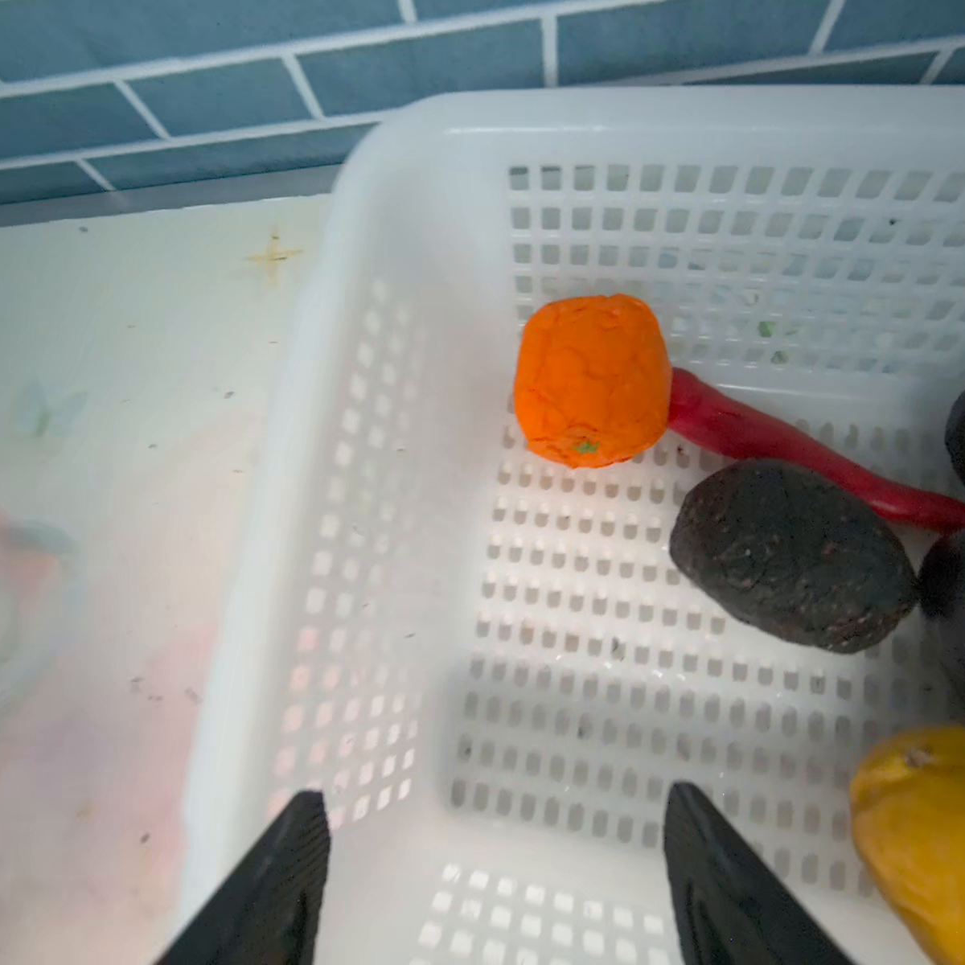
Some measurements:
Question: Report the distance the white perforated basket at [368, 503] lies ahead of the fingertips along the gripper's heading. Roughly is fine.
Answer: roughly 10 cm

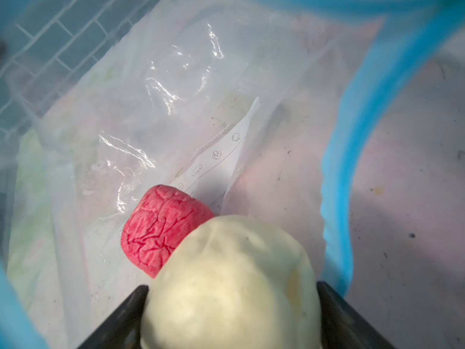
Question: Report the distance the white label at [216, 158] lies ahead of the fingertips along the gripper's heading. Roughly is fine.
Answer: roughly 14 cm

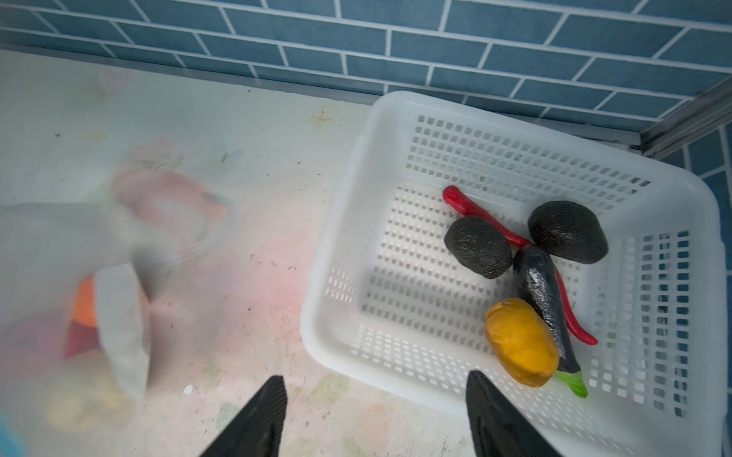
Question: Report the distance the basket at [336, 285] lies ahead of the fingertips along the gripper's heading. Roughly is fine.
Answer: roughly 15 cm

